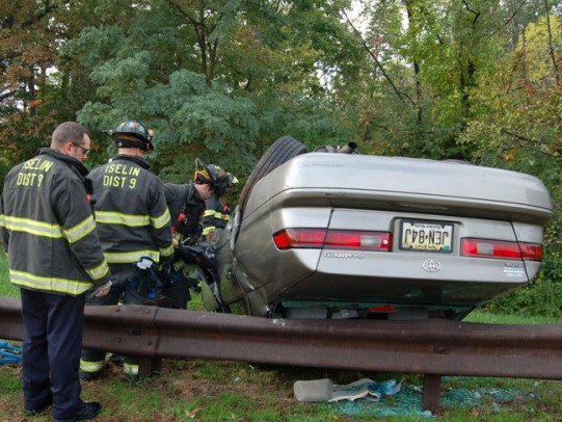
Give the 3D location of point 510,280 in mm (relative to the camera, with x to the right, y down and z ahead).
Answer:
(1212, 365, 3052)

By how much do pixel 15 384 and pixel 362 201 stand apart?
2626mm

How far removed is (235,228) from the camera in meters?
3.85

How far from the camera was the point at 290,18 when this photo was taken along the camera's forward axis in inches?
438

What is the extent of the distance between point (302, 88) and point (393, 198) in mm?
12998

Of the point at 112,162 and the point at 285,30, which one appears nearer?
the point at 112,162

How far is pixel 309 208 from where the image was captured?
2.93 metres

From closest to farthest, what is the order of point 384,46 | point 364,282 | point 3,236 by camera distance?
point 364,282, point 3,236, point 384,46

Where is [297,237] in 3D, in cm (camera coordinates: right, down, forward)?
(8, 13, 291)

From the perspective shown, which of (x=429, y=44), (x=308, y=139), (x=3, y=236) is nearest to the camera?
(x=3, y=236)

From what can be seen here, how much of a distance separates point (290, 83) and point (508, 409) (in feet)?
36.4

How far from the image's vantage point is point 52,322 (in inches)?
127

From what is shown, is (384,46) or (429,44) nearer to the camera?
(429,44)

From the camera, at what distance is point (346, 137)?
12347 millimetres

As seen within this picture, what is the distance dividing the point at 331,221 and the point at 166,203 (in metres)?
1.68

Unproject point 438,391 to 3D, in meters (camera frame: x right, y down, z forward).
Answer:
(0.95, 1.09, 3.47)

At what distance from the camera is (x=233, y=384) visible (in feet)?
12.8

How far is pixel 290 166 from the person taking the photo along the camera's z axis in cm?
302

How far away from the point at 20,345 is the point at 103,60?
293 inches

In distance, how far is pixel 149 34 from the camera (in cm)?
1063

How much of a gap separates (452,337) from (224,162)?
23.4 feet

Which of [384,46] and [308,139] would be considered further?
[384,46]

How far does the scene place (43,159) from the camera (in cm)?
326
